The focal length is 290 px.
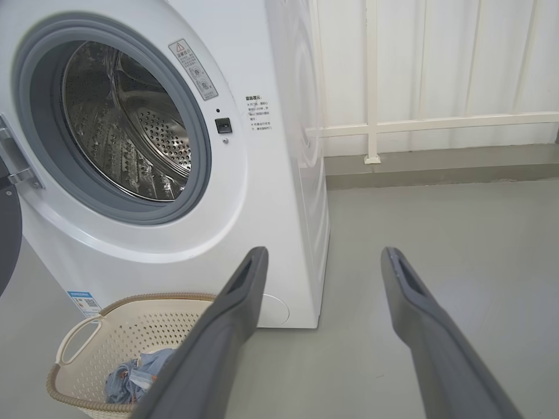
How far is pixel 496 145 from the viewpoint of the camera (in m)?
1.151

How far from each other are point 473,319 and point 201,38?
68.6 cm

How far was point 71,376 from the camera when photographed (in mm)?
518

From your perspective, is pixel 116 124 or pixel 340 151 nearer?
pixel 116 124

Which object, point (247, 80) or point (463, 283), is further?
point (463, 283)

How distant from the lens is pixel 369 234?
0.884m

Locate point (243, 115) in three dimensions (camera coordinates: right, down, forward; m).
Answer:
(-0.048, -0.125, 0.393)

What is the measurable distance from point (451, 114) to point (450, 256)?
660 mm

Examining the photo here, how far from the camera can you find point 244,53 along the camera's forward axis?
0.355 meters

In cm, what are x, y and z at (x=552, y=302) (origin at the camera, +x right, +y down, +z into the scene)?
(57.8, 19.9, 53.9)

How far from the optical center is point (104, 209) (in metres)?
0.560

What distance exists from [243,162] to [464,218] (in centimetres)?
77.6

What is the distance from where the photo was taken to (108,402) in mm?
523

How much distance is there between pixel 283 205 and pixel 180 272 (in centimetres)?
26.7

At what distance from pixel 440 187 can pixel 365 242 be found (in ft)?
1.514

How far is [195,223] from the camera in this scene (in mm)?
532

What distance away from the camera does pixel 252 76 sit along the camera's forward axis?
367mm

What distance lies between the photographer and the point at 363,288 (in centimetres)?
69.1

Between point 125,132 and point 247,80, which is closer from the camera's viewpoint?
point 247,80

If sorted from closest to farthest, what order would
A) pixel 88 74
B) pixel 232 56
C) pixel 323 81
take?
pixel 232 56, pixel 88 74, pixel 323 81

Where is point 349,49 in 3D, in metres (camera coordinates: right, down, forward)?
(0.256, -0.590, 1.036)

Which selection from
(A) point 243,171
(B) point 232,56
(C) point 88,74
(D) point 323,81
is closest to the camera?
(B) point 232,56

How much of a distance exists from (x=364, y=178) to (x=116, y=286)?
0.894 m
